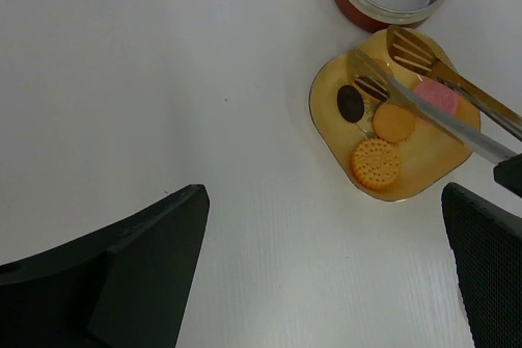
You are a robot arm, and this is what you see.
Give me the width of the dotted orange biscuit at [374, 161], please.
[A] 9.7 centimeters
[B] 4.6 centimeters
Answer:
B
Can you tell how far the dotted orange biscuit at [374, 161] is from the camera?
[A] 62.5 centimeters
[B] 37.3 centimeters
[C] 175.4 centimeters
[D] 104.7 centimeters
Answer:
B
